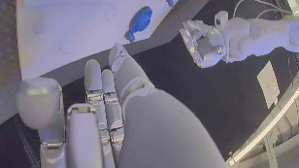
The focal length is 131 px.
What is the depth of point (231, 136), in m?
1.006
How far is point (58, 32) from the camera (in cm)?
14.2
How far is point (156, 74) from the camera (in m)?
1.062
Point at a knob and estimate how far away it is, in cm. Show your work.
Location: (139, 20)
Edge pixels: (130, 32), (150, 10)
Size in the image = √((150 - 130)² + (32 - 10)²) = 30 px
Physical size ≈ 6.1 cm
Distance = focal length × physical size / size in the image = 131 × 6.1 / 30 = 26.6 cm
